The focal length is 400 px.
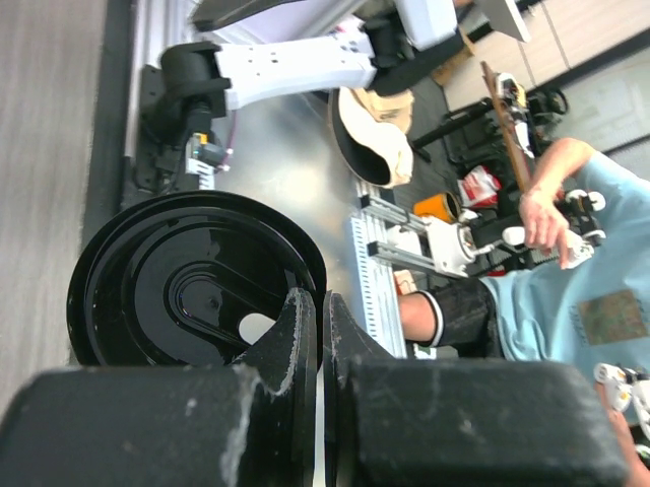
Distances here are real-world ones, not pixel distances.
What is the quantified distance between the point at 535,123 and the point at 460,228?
11.734 feet

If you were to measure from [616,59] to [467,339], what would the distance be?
3.996m

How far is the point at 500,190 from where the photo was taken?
12.550 ft

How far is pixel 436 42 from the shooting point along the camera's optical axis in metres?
0.473

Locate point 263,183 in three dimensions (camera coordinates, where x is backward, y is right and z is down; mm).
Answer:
(-687, -107, -108)

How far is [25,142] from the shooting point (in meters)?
0.425

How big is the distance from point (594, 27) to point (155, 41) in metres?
4.528

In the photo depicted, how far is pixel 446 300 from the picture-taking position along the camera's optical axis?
934 mm

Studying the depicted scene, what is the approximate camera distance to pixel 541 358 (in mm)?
930

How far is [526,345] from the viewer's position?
939 mm

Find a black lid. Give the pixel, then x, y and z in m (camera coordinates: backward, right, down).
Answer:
(153, 275), at (-0.154, -0.067, 0.012)

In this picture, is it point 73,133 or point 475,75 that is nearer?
point 73,133

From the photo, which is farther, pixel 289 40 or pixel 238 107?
pixel 289 40

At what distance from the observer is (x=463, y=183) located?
4045 millimetres

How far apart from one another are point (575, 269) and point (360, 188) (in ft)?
1.780

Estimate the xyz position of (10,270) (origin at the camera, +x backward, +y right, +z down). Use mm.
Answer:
(-380, -304, 24)

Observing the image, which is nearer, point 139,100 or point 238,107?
point 238,107

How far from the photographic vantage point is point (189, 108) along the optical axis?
0.463 m
